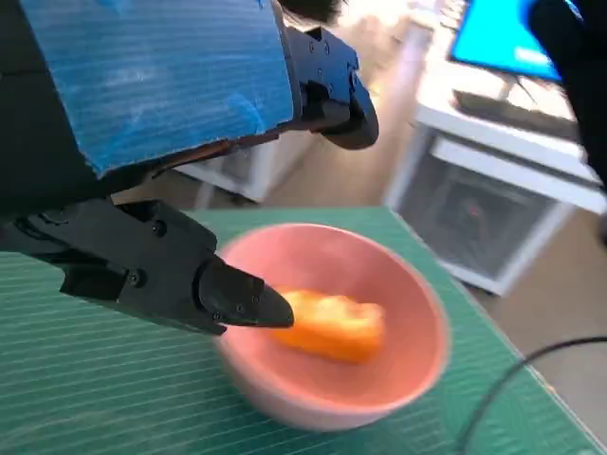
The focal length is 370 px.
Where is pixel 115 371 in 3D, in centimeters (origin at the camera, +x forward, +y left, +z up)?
(31.3, 15.9, -12.0)

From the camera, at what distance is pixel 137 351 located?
33.2cm

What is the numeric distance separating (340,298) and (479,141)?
2.738ft

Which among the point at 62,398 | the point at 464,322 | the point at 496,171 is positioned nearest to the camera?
the point at 62,398

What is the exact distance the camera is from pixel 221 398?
31.7 cm

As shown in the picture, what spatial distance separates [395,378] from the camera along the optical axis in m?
0.293

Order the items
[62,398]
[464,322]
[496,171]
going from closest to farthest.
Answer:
1. [62,398]
2. [464,322]
3. [496,171]

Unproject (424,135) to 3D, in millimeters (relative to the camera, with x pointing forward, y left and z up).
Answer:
(1042, -343, 267)

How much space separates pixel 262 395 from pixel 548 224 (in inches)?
47.66

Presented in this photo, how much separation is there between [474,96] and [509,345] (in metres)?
0.881

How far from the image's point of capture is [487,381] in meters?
0.401

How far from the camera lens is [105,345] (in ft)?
1.078

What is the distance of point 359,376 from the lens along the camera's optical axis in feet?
1.023

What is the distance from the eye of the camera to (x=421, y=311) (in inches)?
12.76

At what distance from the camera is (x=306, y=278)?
1.230 ft

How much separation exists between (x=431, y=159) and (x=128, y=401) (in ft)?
3.289

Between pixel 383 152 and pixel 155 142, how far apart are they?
6.120ft

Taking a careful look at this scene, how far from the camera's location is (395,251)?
1.823ft

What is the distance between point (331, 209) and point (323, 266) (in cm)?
23.9

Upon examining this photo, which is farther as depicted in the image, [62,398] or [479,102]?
[479,102]

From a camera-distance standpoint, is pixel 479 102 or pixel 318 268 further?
pixel 479 102

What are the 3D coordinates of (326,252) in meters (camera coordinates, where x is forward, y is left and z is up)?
(0.378, -0.025, -0.023)

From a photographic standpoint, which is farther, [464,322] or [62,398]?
[464,322]
